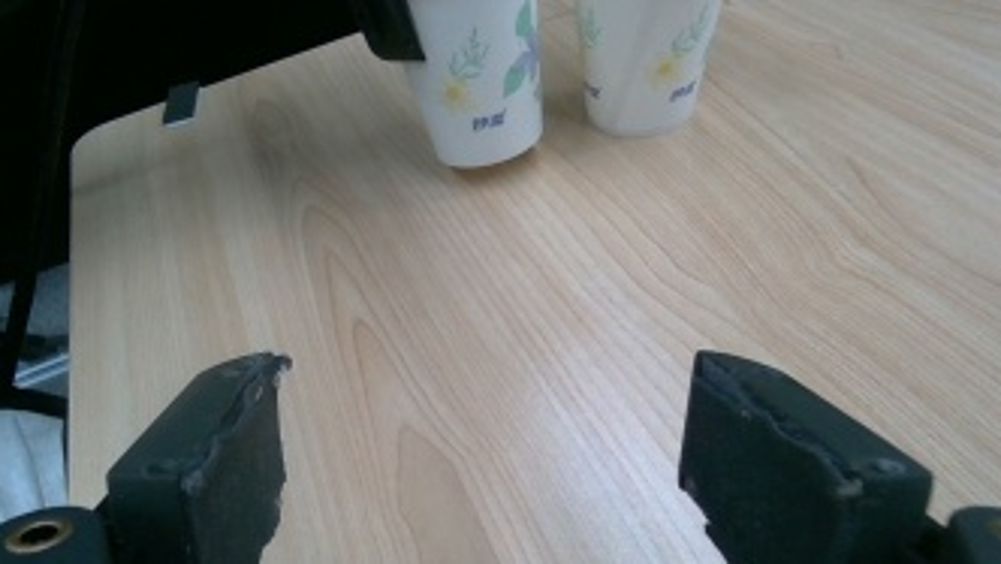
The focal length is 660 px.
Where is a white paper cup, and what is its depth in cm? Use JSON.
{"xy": [477, 79], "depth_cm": 26.9}
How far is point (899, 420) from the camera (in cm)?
20.5
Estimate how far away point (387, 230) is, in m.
0.306
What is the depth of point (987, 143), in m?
0.276
